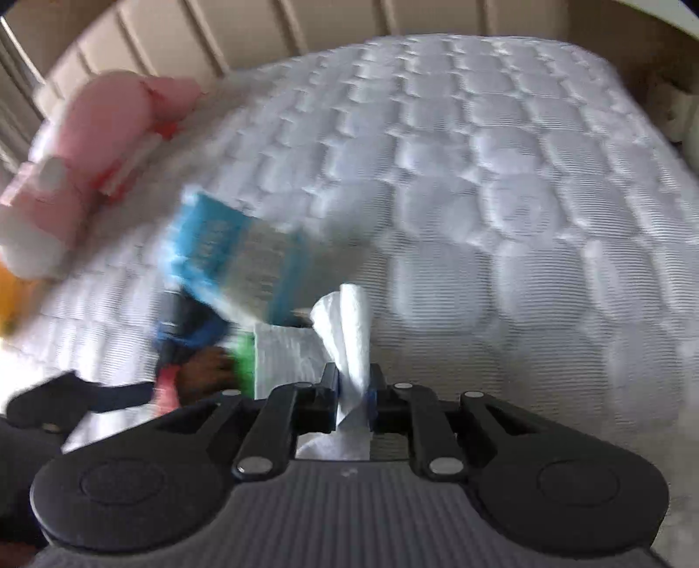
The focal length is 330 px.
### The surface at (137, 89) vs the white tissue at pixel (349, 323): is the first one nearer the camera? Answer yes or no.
No.

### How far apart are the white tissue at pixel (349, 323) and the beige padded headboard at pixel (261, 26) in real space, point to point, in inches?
Somewhere around 26.0 inches.

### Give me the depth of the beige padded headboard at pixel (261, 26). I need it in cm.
Estimated at 46.4 centimetres.

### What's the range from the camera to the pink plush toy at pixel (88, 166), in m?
The depth is 0.351 metres.

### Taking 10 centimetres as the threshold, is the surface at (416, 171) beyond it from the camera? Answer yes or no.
Yes.

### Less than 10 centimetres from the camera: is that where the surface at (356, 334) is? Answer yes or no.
No.

